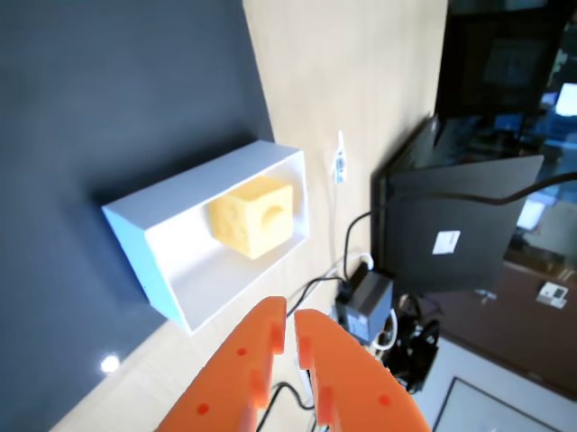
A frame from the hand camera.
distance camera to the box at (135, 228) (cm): 17.2
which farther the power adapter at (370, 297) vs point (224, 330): power adapter at (370, 297)
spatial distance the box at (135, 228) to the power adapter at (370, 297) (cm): 41.3
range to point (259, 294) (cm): 33.8
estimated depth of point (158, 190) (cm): 20.7
